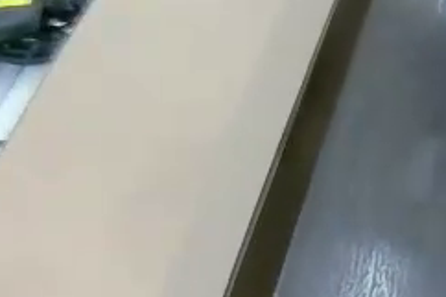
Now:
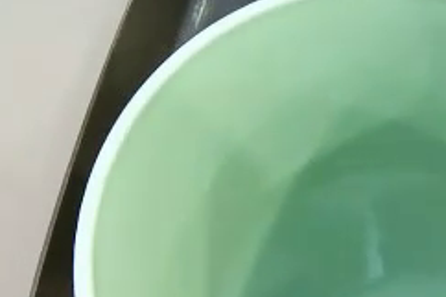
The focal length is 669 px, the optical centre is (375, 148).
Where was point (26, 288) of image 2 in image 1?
[223, 182]
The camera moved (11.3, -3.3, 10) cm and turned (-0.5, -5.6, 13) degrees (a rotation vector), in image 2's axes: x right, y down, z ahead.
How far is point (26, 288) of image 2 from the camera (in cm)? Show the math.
In image 1: (223, 182)
Lens distortion: too large to triangulate
Depth ≈ 26.6 cm
